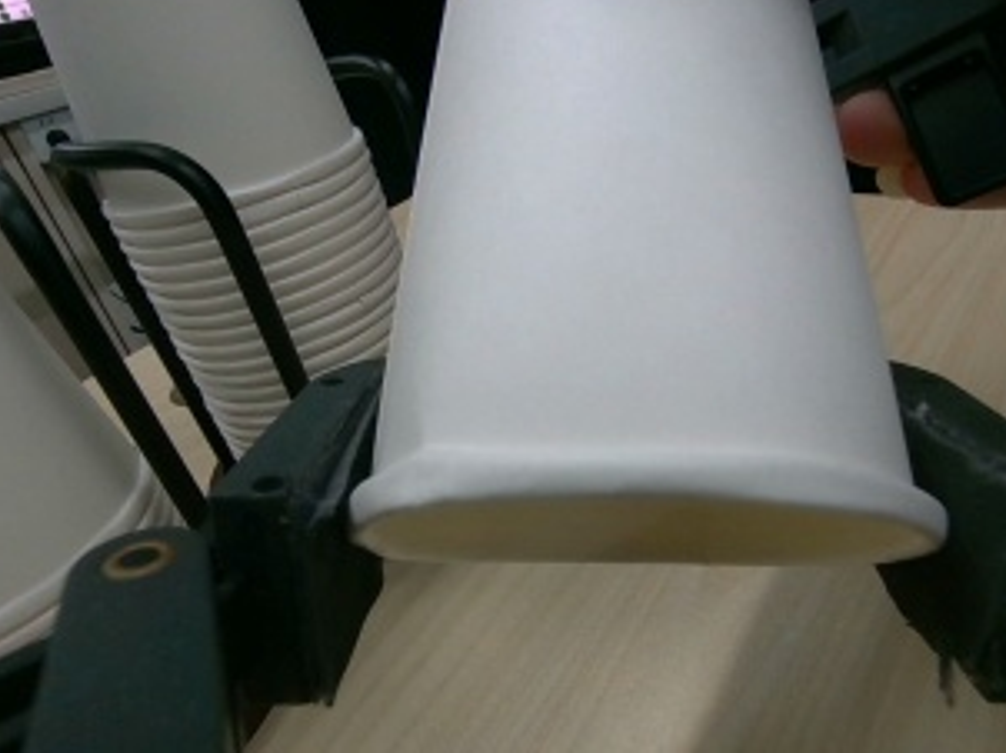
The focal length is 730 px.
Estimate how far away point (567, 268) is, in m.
0.063
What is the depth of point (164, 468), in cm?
16.6
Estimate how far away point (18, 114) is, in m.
1.270
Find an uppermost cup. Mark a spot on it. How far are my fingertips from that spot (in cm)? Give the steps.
Where the fingertips would meet: pixel (624, 401), depth ≈ 11.4 cm
Uppermost cup: pixel (191, 68), depth ≈ 17.1 cm
Forward = object depth − fingertip depth = 17.1 − 11.4 = 5.7 cm
Right of the fingertips ≈ -9.8 cm
Down from the fingertips ≈ -7.5 cm
Distance = √(forward² + right² + down²) = √(5.7² + (-9.8)² + (-7.5)²) = 13.6 cm
